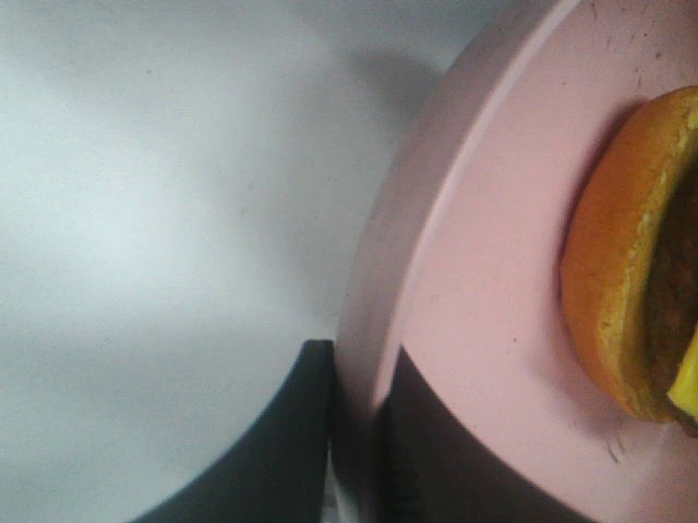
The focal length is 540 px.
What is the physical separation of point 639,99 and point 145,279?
168 mm

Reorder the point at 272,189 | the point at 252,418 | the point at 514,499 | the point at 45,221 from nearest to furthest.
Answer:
1. the point at 514,499
2. the point at 45,221
3. the point at 272,189
4. the point at 252,418

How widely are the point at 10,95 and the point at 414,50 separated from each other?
15.8cm

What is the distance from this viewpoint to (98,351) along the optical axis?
19.0cm

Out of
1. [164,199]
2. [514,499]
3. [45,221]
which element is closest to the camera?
[514,499]

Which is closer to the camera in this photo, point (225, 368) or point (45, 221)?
point (45, 221)

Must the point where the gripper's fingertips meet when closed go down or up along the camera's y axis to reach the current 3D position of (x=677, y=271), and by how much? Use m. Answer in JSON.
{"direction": "up", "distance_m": 0.023}

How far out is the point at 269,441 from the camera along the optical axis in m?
0.08

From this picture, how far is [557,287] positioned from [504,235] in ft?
0.10

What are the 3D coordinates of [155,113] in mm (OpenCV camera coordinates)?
(-65, -43, 184)

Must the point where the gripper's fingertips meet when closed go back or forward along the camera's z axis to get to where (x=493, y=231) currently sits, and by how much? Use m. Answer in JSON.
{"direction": "forward", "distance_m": 0.021}

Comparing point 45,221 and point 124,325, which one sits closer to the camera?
point 45,221

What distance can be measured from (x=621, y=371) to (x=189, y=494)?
4.82 inches

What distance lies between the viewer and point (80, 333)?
0.18m

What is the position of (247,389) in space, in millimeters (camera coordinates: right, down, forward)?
(-43, 63, 231)

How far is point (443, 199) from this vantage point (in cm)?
8.7

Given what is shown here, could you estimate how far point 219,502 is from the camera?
63mm

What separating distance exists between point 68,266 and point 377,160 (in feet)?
0.43

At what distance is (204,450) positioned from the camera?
22.5 centimetres

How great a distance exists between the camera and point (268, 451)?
7.5 centimetres

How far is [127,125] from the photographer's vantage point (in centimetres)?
17.9

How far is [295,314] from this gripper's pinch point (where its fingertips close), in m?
0.12

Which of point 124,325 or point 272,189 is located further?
point 272,189

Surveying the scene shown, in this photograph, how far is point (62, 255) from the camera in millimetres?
177

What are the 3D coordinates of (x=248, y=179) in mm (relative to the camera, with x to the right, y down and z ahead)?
(-39, -24, 209)

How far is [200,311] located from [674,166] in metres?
0.16

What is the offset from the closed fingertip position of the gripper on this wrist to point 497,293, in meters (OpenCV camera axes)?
(0.040, -0.017, 0.027)
